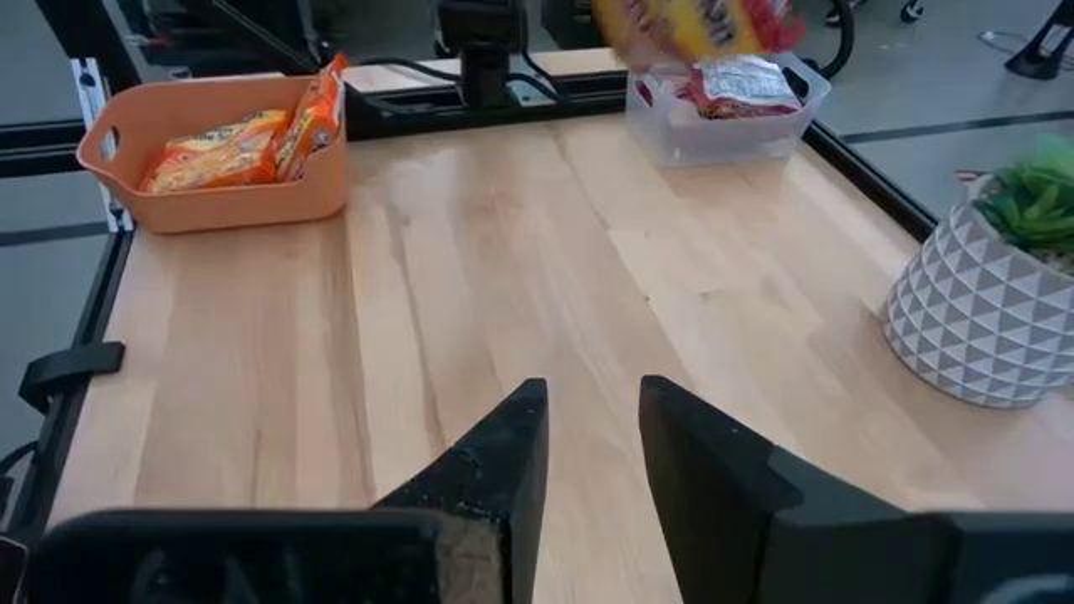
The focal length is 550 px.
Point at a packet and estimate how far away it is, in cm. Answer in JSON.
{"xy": [311, 133], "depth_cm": 43.6}
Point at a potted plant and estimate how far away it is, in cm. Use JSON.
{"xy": [979, 307], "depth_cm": 35.9}
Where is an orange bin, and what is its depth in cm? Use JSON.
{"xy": [158, 111], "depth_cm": 50.1}
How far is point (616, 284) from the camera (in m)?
0.469
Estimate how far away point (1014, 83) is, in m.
2.818
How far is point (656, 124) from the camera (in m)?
0.582
